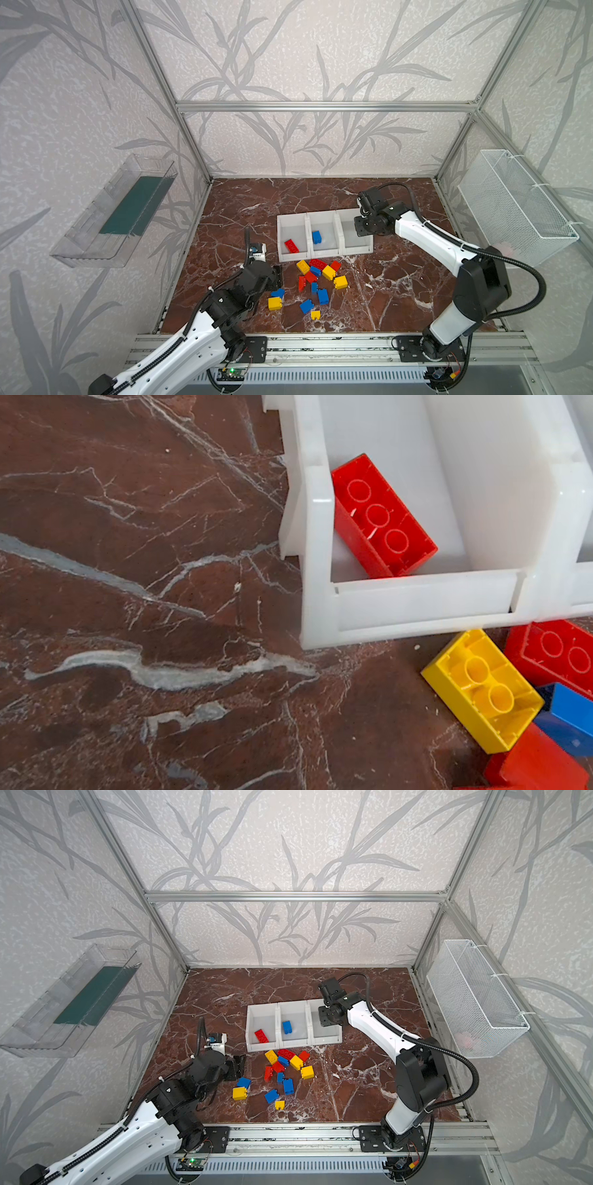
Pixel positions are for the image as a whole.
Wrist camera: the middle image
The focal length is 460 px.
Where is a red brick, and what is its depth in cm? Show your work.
Location: (383, 520)
Endpoints: (345, 542), (401, 500)
Apparent size = √((401 − 345)² + (542 − 500)²) = 70 px
Real size ≈ 3.7 cm
Distance from the camera = focal length × real size / apparent size = 460 × 3.7 / 70 = 24.3 cm
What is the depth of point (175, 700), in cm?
20.7
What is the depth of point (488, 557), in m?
0.253
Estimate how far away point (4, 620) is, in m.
0.204
